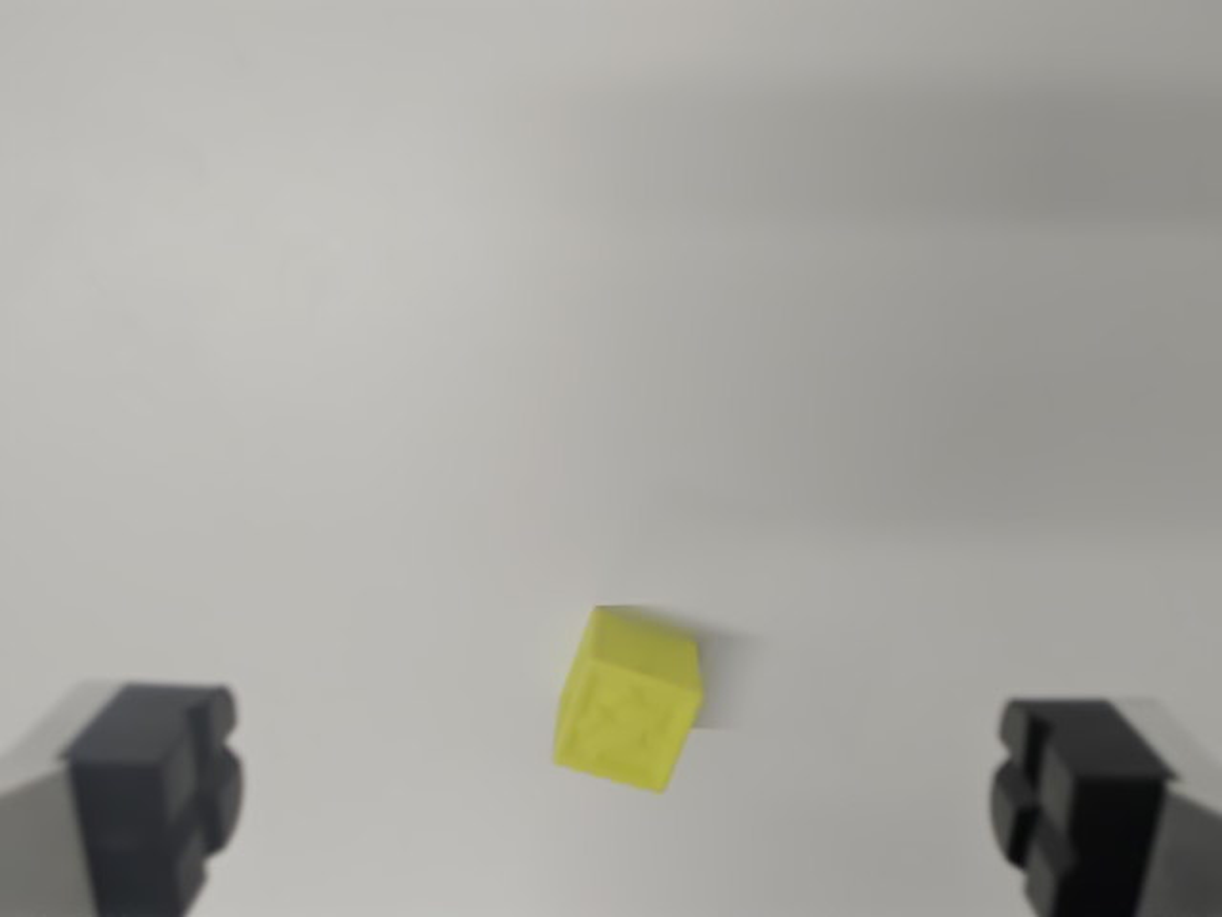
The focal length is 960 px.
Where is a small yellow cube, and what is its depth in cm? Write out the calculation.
Pixel: (634, 688)
Edges: (603, 776), (659, 623)
Span in pixels = √((659 - 603)² + (776 - 623)²) = 163 px
True span ≈ 7.7 cm
Distance from the camera = focal length · true span / span in pixels = 960 · 7.7 / 163 = 45.3 cm
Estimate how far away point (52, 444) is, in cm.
45.3
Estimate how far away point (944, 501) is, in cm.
45.7
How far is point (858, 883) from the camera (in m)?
0.521
